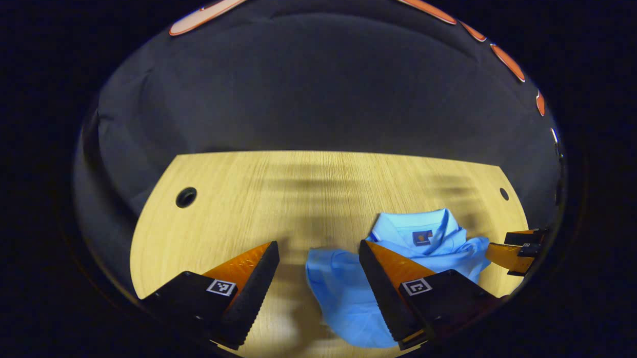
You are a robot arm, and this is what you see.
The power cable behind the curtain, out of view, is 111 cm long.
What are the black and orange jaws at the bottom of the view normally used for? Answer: They are used for gripping and picking up objects.
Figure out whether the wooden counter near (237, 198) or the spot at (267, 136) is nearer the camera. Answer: the wooden counter near (237, 198)
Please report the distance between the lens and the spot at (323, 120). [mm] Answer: 282 mm
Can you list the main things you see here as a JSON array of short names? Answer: ["light blue shirt", "wooden tabletop", "black and orange gripper fingers", "dark fabric backdrop"]
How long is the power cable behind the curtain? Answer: 111 cm
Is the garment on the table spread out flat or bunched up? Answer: Bunched up
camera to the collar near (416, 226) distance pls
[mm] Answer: 214 mm
